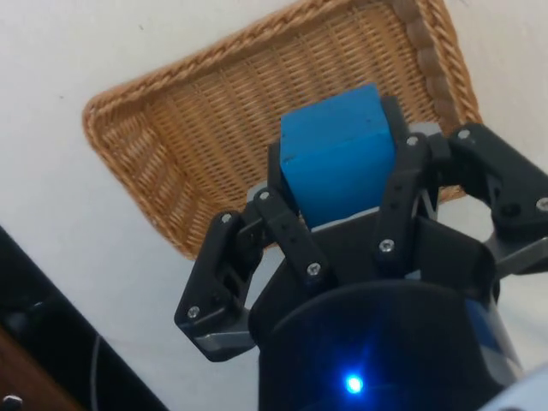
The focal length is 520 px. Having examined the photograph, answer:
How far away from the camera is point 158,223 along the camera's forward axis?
488 mm

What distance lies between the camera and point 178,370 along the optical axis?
723mm

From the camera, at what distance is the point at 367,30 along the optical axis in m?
0.407

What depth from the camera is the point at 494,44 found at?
0.410 metres

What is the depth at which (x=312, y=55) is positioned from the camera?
0.424 metres

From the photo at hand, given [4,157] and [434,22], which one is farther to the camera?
[4,157]

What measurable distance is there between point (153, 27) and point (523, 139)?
32.9 cm

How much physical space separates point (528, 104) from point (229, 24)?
0.837ft

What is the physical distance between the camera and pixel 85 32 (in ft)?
1.502

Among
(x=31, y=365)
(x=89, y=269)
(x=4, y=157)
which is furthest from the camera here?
(x=31, y=365)

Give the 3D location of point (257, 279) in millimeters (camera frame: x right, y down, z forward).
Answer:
(-21, 74, 594)

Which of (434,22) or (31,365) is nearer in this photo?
(434,22)

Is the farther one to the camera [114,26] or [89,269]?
[89,269]

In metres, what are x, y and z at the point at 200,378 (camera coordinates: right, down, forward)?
(-0.104, 0.227, 0.726)

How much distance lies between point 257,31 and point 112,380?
670 mm

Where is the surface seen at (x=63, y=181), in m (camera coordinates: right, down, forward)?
(-0.227, -0.035, 0.560)

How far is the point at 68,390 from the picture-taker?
89.0 cm

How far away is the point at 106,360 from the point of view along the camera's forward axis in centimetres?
80.4

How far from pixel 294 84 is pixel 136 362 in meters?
0.475

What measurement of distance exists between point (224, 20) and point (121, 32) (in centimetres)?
9.3

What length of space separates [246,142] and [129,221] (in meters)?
0.184

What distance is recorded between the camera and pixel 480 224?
50.4cm

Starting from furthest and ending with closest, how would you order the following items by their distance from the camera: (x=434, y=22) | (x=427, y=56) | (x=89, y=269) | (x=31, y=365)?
1. (x=31, y=365)
2. (x=89, y=269)
3. (x=427, y=56)
4. (x=434, y=22)
